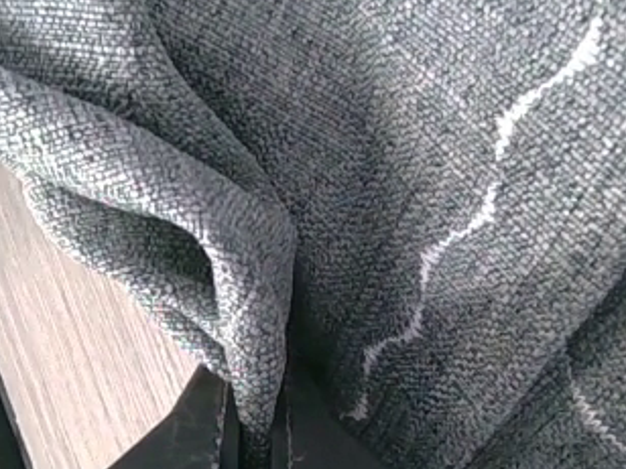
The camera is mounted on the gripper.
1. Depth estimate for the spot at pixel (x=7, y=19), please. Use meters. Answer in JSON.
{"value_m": 0.116}
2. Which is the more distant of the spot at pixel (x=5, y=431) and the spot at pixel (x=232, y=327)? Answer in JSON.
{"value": "spot at pixel (x=5, y=431)"}
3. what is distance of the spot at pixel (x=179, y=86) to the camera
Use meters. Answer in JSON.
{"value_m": 0.115}
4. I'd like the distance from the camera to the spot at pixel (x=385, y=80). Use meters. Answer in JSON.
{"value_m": 0.112}
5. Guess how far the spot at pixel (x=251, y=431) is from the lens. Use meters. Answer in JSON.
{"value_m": 0.108}
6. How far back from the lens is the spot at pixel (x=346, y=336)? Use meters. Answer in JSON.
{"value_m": 0.125}
